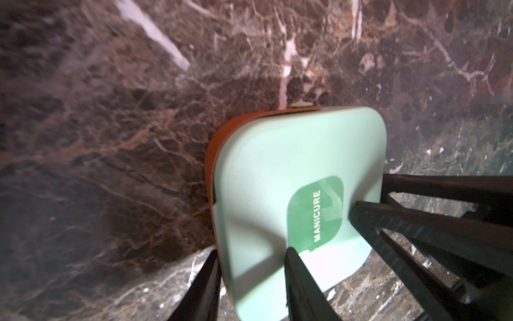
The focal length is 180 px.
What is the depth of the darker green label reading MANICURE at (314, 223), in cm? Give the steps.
Physical size ≈ 3.6 cm
Edge pixels: (314, 250), (316, 181)
Apparent size = sqrt((316 - 314)^2 + (250 - 181)^2) = 69 px
Depth = focal length * physical size / apparent size = 180 * 3.6 / 69 = 9.4 cm
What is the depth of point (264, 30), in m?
0.091
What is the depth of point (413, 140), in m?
0.172
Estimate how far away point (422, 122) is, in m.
0.172
